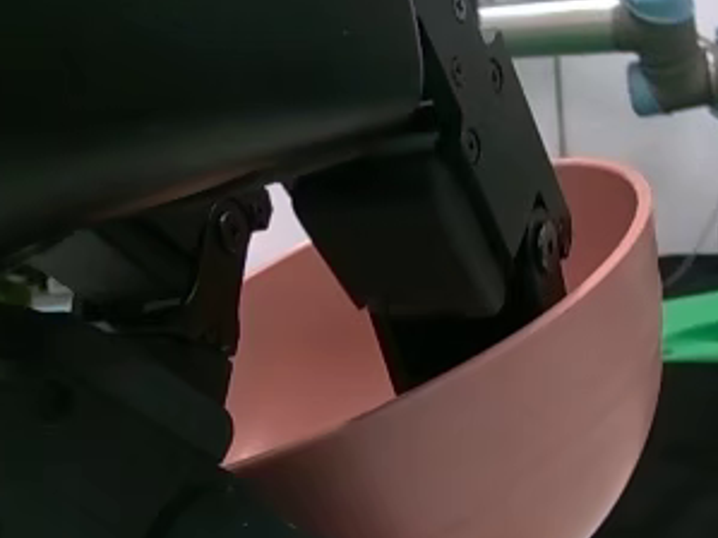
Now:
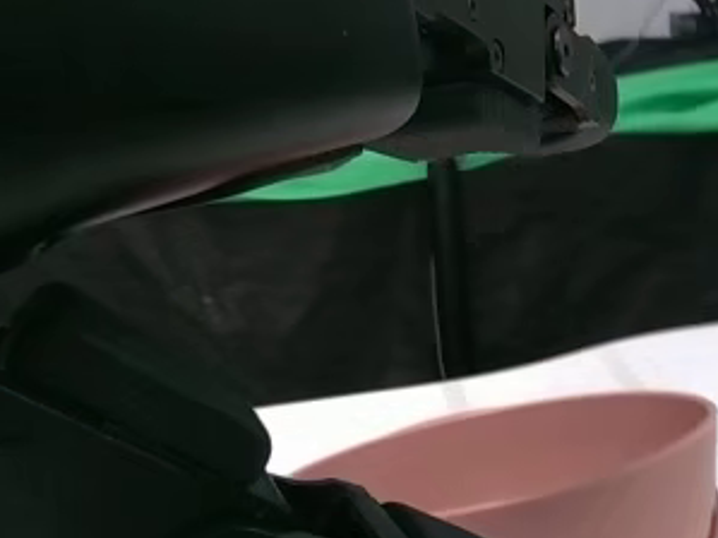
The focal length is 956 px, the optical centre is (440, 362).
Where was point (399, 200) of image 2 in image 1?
hidden
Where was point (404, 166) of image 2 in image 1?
hidden
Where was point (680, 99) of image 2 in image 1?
out of view
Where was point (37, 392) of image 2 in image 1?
on the gripper
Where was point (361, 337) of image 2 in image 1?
out of view
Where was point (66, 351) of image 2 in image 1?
on the gripper
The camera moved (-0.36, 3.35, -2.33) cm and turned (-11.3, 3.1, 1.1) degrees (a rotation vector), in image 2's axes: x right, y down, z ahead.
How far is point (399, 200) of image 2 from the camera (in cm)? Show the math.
In image 1: hidden, so can't triangulate
Estimated depth ≈ 76.4 cm
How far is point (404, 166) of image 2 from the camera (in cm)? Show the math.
In image 1: hidden, so can't triangulate
Estimated depth ≈ 75.4 cm
